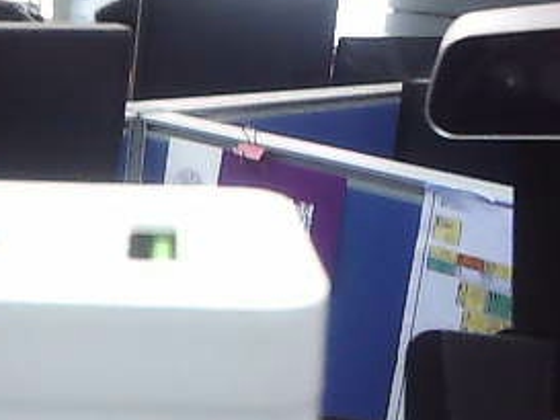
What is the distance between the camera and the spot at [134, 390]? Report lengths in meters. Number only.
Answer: 0.083
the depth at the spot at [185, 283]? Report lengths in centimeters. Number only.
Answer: 8.4
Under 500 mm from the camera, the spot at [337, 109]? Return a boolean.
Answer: false
